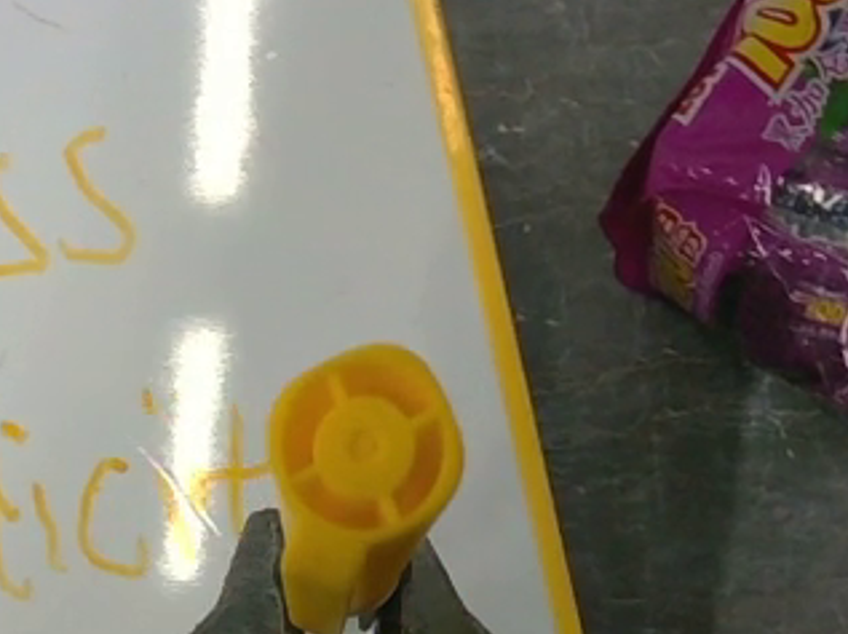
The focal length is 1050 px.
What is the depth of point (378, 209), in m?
0.216
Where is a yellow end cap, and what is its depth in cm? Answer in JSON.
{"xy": [362, 440], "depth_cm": 6.6}
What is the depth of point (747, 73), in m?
0.261
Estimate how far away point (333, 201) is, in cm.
21.7
